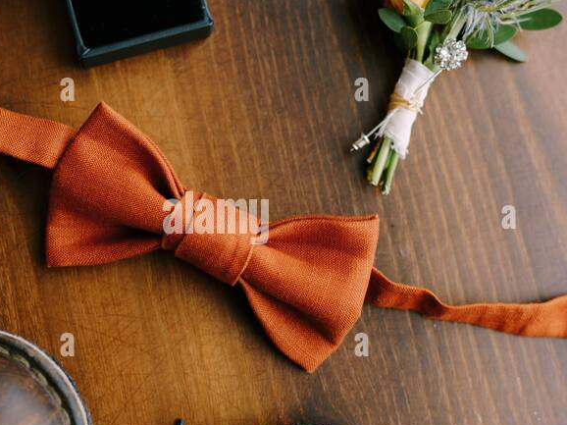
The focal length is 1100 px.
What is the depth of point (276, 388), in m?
0.399
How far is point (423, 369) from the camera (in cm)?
40.3
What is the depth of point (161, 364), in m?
0.397
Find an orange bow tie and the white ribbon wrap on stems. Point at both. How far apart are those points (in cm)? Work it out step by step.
Orange bow tie: pixel (281, 254), depth ≈ 38.6 cm
White ribbon wrap on stems: pixel (405, 105), depth ≈ 39.7 cm
Offset in the image plane ≈ 7.1 cm
Depth offset = 39.7 − 38.6 = 1.1 cm
Total distance = √(offset in the image plane² + depth offset²) = √(7.1² + 1.1²) = 7.2 cm
